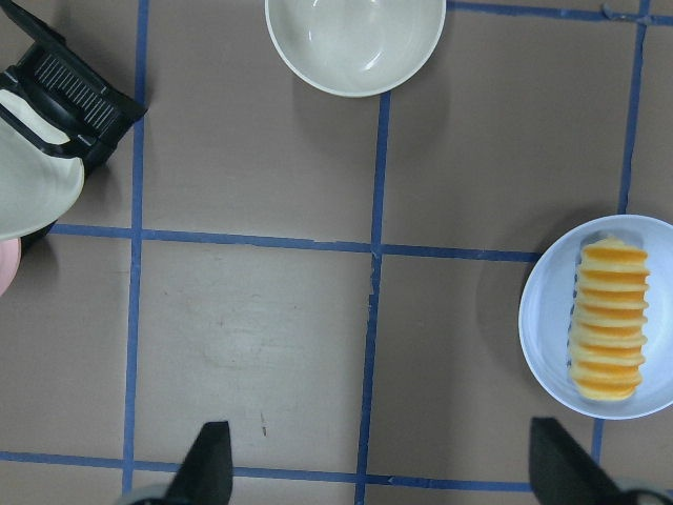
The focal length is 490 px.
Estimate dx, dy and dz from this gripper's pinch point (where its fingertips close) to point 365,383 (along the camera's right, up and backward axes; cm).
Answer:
(1.4, -7.5, -33.9)

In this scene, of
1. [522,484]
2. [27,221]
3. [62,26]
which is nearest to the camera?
[27,221]

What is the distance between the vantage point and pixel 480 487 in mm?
508

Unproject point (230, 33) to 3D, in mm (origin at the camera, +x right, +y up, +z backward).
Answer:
(-106, 215, -474)

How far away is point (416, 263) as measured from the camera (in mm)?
491

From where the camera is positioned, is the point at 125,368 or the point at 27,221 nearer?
the point at 27,221

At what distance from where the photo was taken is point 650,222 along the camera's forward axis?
46.6 centimetres

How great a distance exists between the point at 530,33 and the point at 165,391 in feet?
1.674

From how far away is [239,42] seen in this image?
1.558 feet

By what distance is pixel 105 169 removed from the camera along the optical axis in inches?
19.05

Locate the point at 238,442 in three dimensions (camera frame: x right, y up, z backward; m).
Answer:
(-0.104, -0.194, -0.503)

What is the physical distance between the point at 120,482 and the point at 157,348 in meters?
0.148

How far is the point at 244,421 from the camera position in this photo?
502 mm

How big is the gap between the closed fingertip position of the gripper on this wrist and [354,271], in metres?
0.333

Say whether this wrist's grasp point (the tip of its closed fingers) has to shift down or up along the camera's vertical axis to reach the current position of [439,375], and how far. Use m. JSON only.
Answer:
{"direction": "down", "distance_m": 0.066}

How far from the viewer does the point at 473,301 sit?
49.4 cm

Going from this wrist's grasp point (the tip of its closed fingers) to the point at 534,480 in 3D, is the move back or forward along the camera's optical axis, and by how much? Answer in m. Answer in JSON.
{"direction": "back", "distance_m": 0.019}

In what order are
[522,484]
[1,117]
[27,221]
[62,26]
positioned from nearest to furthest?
[27,221]
[1,117]
[62,26]
[522,484]

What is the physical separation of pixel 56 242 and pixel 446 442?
1.462 ft

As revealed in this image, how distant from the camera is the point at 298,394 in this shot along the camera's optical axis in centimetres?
50.0

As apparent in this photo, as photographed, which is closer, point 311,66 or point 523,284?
point 311,66

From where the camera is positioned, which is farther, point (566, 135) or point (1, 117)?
point (566, 135)

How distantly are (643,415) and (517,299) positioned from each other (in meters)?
0.162

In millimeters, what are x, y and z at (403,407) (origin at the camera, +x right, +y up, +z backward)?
(66, -157, -501)

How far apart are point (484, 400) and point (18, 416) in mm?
481

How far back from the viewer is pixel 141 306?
1.619ft
